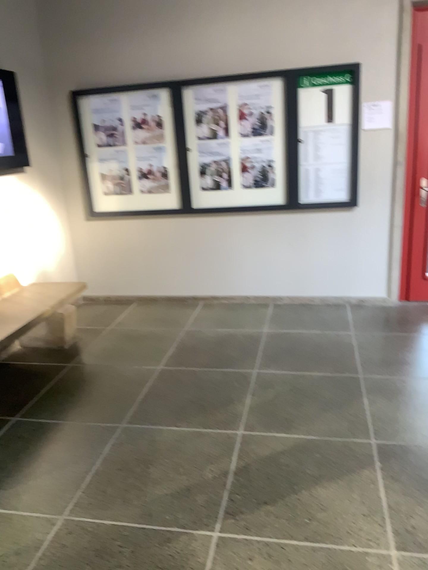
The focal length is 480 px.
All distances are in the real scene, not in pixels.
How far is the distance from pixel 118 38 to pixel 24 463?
11.2 ft

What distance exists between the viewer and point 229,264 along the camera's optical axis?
4492mm

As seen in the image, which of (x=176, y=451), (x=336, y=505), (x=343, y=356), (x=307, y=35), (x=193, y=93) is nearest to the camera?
(x=336, y=505)

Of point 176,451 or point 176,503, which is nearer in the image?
point 176,503

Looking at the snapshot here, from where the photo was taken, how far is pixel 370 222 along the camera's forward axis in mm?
4113

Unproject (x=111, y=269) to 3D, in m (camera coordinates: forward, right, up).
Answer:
(4.75, -1.03, 0.14)

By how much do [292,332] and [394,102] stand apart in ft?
6.52

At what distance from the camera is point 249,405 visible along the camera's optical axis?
2.81m

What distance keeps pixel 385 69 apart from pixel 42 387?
3471 millimetres

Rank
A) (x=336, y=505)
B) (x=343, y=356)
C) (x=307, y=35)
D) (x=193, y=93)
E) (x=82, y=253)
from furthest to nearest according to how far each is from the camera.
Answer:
1. (x=82, y=253)
2. (x=193, y=93)
3. (x=307, y=35)
4. (x=343, y=356)
5. (x=336, y=505)

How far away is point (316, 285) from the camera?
4379 mm

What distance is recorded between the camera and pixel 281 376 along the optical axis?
10.2 ft

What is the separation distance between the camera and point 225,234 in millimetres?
4414

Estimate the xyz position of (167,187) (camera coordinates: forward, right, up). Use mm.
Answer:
(4367, -436, 882)

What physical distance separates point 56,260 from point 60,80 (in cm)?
162

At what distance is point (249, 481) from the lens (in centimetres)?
220

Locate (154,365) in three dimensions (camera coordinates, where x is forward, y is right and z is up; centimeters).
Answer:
(338, -43, -58)

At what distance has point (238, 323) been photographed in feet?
13.2

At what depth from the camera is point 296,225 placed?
427cm

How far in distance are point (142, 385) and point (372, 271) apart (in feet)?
7.53

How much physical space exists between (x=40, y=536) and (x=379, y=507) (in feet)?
4.65

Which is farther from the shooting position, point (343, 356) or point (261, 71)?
point (261, 71)

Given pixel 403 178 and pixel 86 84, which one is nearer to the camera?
pixel 403 178
